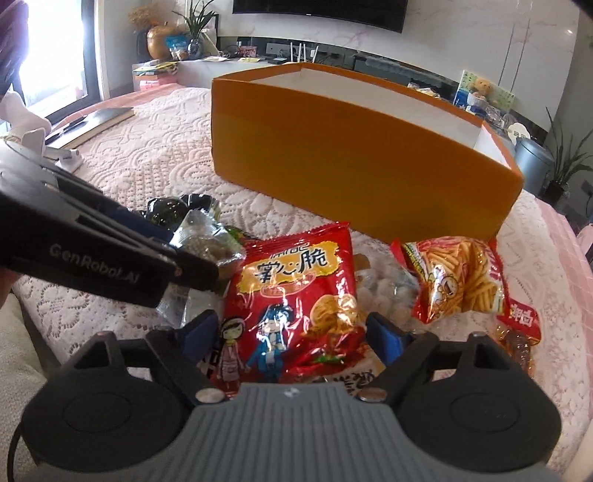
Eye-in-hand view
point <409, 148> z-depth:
19 cm
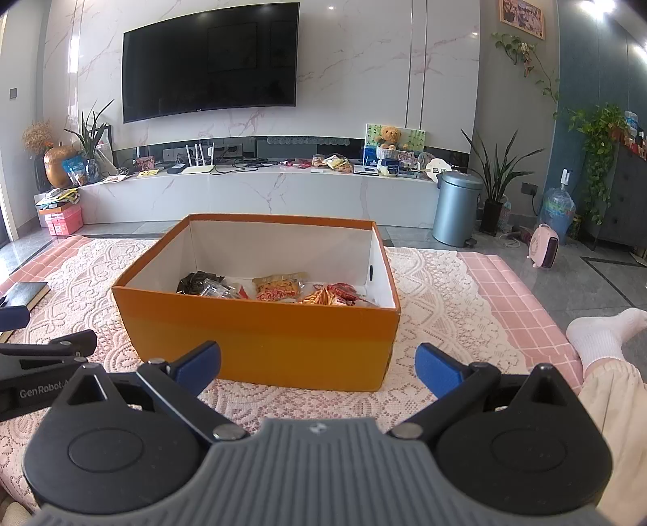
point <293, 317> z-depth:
26 cm
